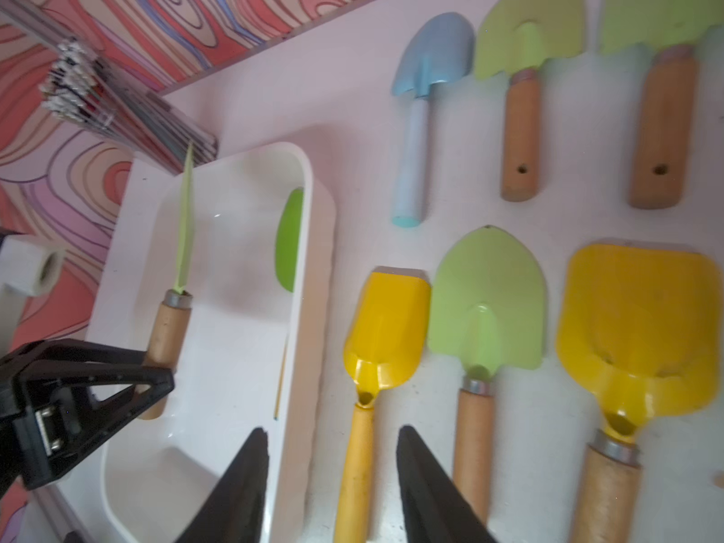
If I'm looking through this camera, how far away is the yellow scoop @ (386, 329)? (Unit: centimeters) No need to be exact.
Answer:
25
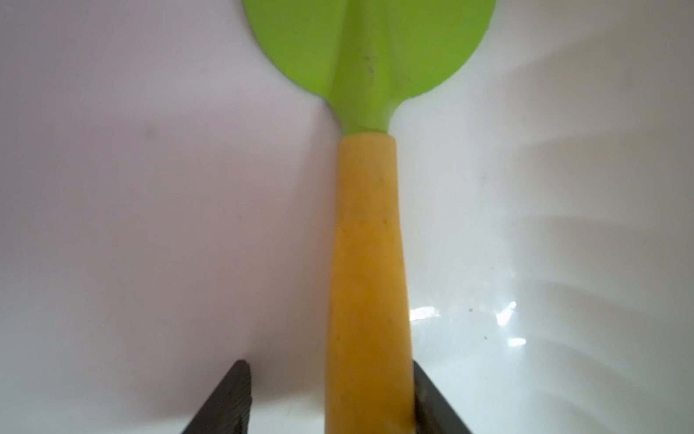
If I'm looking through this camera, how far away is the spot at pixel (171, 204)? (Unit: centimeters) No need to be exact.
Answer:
8
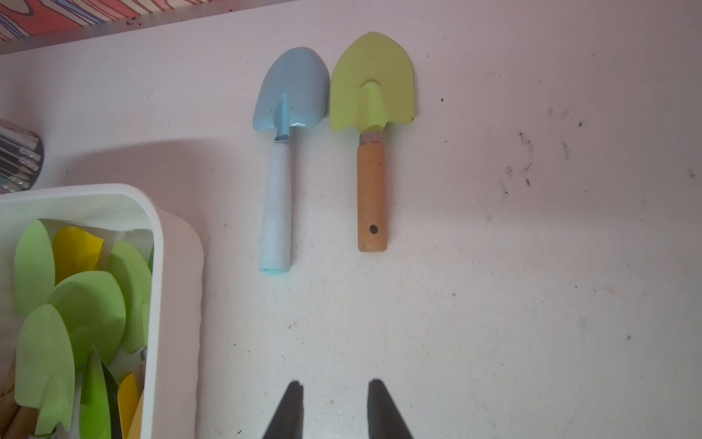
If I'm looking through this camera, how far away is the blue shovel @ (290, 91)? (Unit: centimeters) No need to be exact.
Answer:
26
